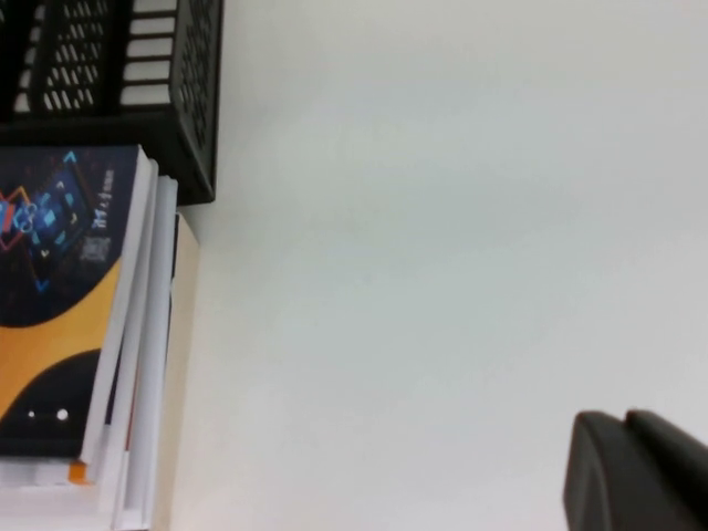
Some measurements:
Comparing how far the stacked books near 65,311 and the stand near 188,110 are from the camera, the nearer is the stacked books.
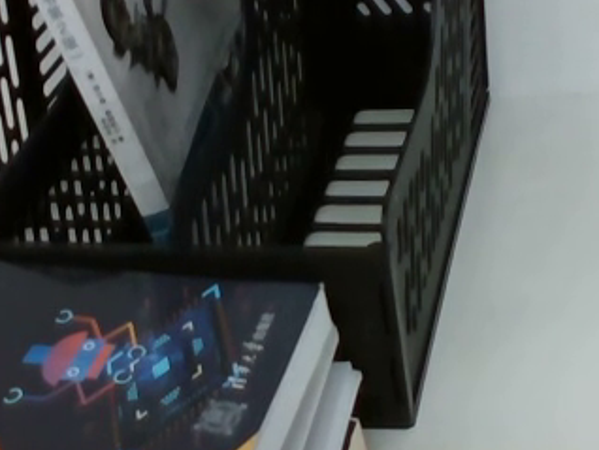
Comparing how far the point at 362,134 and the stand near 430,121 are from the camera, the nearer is the stand near 430,121.
